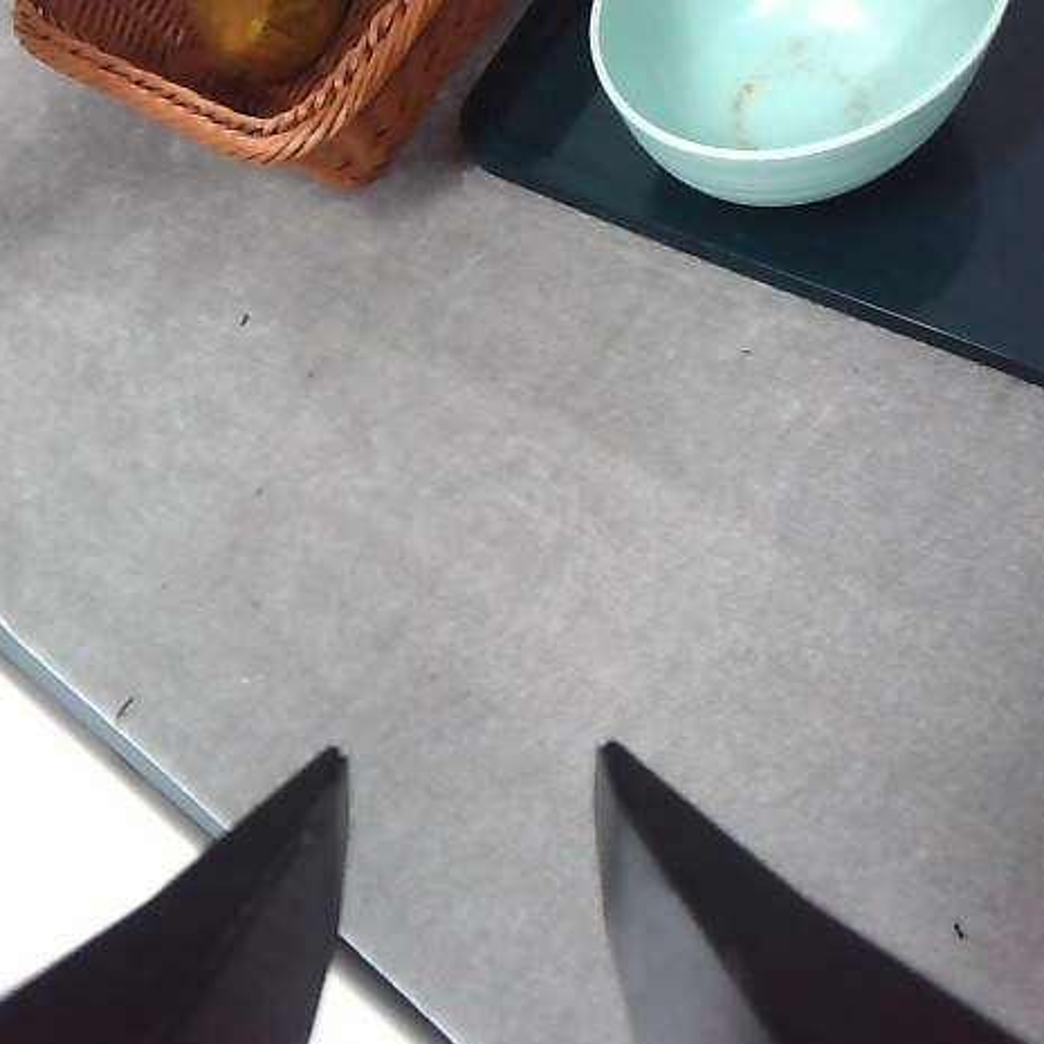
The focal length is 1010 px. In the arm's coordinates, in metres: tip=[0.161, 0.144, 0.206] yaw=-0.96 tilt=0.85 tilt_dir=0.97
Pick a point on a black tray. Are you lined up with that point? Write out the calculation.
Black tray: pixel (1011, 248)
Going straight down, the gripper lands at: (711, 894)
Error right in the image ~ 0.107 m
Error up in the image ~ 0.184 m
Image right, in the arm's axes = (cos(yaw), sin(yaw)) = (cos(-0.96), sin(-0.96)) = (0.574, -0.819)
Image up, in the arm's axes = (-sin(yaw), cos(yaw)) = (0.819, 0.574)
Move = error right * image right + error up * image up = 0.107 * (0.574, -0.819) + 0.184 * (0.819, 0.574) = (0.212, 0.018) m
New position = tip + move = (0.161, 0.144) + (0.212, 0.018) = (0.373, 0.162) m
Distance to move = sqrt(0.212**2 + 0.018**2) = 0.213 m
Lined up (within 0.02 m)? 0.213 >= 0.02, so no
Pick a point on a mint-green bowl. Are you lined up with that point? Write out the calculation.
Mint-green bowl: pixel (771, 102)
Going straight down, the gripper lands at: (711, 894)
Error right in the image ~ 0.045 m
Error up in the image ~ 0.258 m
Image right, in the arm's axes = (cos(yaw), sin(yaw)) = (cos(-0.96), sin(-0.96)) = (0.574, -0.819)
Image up, in the arm's axes = (-sin(yaw), cos(yaw)) = (0.819, 0.574)
Move = error right * image right + error up * image up = 0.045 * (0.574, -0.819) + 0.258 * (0.819, 0.574) = (0.237, 0.111) m
New position = tip + move = (0.161, 0.144) + (0.237, 0.111) = (0.398, 0.255) m
Distance to move = sqrt(0.237**2 + 0.111**2) = 0.262 m
Lined up (within 0.02 m)? 0.262 >= 0.02, so no
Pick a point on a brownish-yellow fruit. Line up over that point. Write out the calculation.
Brownish-yellow fruit: pixel (252, 39)
Going straight down, the gripper lands at: (711, 894)
Error right in the image ~ -0.141 m
Error up in the image ~ 0.315 m
Image right, in the arm's axes = (cos(yaw), sin(yaw)) = (cos(-0.96), sin(-0.96)) = (0.574, -0.819)
Image up, in the arm's axes = (-sin(yaw), cos(yaw)) = (0.819, 0.574)
Move = error right * image right + error up * image up = -0.141 * (0.574, -0.819) + 0.315 * (0.819, 0.574) = (0.177, 0.296) m
New position = tip + move = (0.161, 0.144) + (0.177, 0.296) = (0.338, 0.440) m
Distance to move = sqrt(0.177**2 + 0.296**2) = 0.345 m
Lined up before the move (within 0.02 m)? 0.345 >= 0.02, so no
